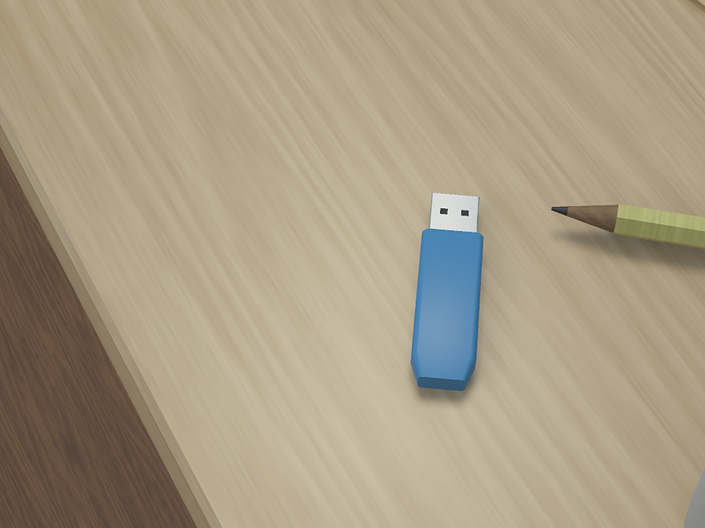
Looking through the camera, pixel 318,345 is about 35.8 centimeters away.
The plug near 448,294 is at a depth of 35.8 centimeters.
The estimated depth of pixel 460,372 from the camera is 34.6 centimeters.
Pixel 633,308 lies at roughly 36.4 centimeters from the camera.
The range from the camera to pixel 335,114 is 39.7 centimeters.
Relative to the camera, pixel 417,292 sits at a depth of 35.9 centimeters.
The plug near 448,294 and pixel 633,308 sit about 4.6 centimeters from each other.
